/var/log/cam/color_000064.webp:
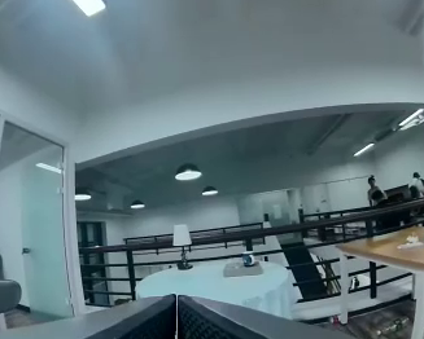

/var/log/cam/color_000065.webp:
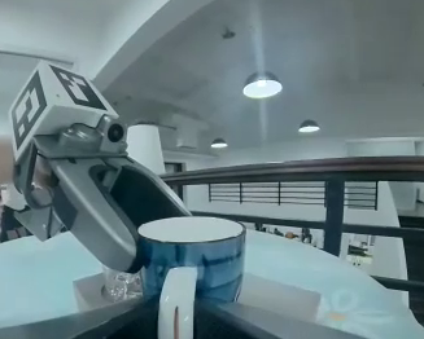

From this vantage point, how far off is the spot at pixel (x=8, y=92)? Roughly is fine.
That's 1.3 m.
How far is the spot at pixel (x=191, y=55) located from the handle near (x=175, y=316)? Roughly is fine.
Best guess: 3.7 m.
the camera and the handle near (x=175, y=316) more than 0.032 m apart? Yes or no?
Yes.
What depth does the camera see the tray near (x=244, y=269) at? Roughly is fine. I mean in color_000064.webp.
Roughly 1.1 m.
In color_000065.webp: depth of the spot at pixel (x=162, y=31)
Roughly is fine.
About 1.3 m from the camera.
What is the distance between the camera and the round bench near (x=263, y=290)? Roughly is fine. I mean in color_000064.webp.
It's about 0.8 m away.
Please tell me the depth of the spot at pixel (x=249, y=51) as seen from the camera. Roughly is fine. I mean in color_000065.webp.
3.2 m, roughly.
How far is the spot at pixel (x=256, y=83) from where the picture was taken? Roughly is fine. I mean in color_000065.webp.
Roughly 2.3 m from the viewpoint.
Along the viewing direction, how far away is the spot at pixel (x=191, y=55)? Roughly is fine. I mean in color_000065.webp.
About 3.2 m.
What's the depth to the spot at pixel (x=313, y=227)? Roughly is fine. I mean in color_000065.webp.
Depth: 0.7 m.
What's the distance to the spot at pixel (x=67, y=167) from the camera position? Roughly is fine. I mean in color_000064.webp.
I'd estimate 2.0 m.
